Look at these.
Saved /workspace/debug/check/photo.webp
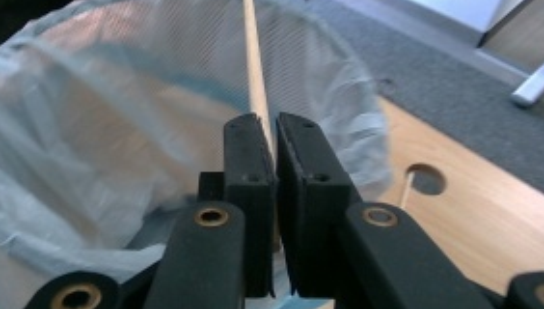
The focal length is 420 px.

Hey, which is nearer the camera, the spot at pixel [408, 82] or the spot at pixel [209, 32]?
The spot at pixel [209, 32].
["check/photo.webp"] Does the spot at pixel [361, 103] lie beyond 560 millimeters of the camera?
Nope.
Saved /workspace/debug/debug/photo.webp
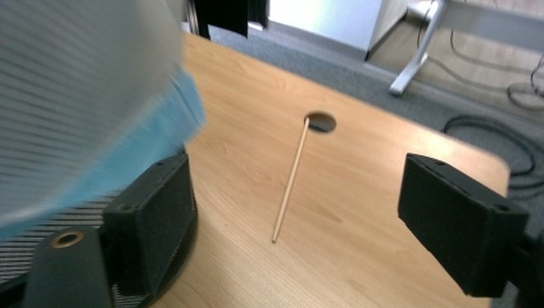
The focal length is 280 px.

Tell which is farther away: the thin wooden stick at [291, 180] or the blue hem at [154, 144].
The thin wooden stick.
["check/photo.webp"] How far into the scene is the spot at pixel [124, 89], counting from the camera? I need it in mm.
Approx. 339 millimeters.
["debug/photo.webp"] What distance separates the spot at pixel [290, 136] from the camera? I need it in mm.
Approx. 406 millimeters.
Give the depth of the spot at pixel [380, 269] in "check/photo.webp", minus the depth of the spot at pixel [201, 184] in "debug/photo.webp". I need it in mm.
-283 millimeters.
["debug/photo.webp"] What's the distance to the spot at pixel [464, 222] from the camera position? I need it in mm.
Approx. 70 millimeters.
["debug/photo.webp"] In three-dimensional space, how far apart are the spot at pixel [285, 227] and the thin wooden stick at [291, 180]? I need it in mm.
Approx. 65 millimeters.
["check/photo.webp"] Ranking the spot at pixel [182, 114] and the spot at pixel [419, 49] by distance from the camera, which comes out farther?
The spot at pixel [419, 49].
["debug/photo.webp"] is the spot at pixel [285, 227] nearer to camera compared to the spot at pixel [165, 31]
Nope.
